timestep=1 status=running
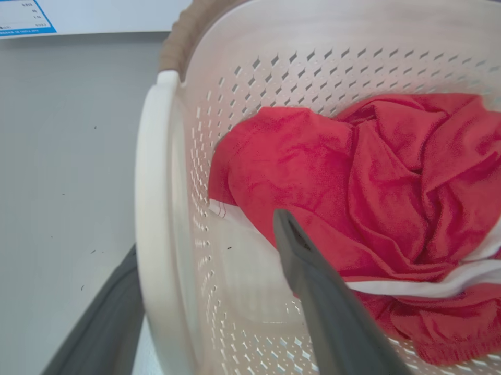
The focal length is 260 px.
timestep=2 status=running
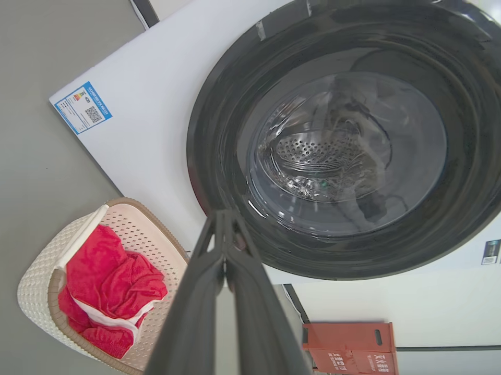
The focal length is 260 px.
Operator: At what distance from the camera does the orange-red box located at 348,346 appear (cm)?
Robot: 146.1
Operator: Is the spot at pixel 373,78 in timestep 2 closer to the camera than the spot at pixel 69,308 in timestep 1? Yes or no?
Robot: No
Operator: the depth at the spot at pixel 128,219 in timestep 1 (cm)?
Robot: 22.4
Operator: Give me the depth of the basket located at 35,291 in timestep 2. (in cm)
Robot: 31.8
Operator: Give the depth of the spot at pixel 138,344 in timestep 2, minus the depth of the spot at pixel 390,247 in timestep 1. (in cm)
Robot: 29.6
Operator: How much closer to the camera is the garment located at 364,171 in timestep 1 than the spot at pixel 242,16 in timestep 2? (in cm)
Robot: 12.0
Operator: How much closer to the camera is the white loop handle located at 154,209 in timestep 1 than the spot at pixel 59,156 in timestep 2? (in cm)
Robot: 39.9
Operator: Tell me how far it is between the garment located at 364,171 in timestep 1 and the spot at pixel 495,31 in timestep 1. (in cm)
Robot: 12.1
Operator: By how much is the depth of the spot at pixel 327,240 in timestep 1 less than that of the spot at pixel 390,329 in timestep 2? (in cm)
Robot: 129.3
